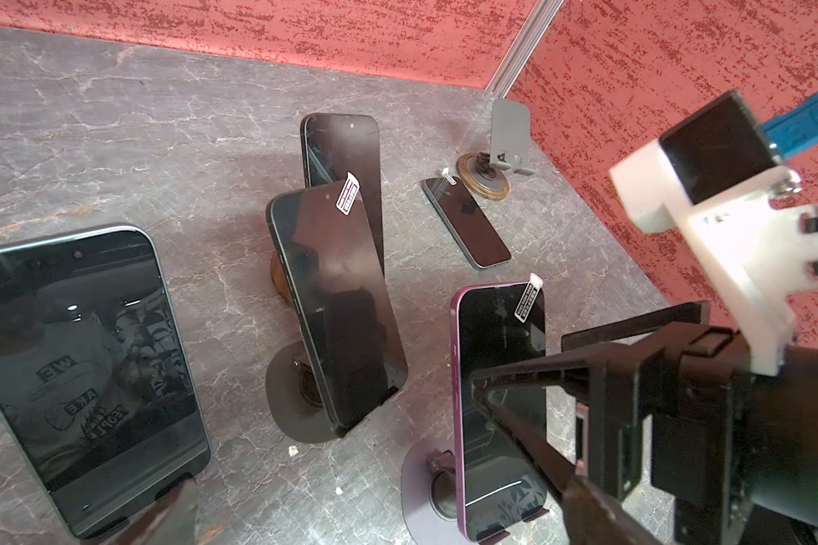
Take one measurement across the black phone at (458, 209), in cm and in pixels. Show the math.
Real span ≈ 14.5 cm
Edges: (437, 178), (495, 265)
Span in the image = √((495 − 437)² + (265 − 178)²) = 105 px
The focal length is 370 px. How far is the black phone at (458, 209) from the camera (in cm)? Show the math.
Depth = focal length × real span / span in the image = 370 × 14.5 / 105 = 51.1 cm
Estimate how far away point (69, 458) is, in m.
0.172
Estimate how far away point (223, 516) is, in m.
0.238
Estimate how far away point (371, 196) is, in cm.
32.0
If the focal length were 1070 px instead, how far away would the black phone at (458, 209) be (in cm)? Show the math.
Depth = focal length × real span / span in the image = 1070 × 14.5 / 105 = 147.8 cm
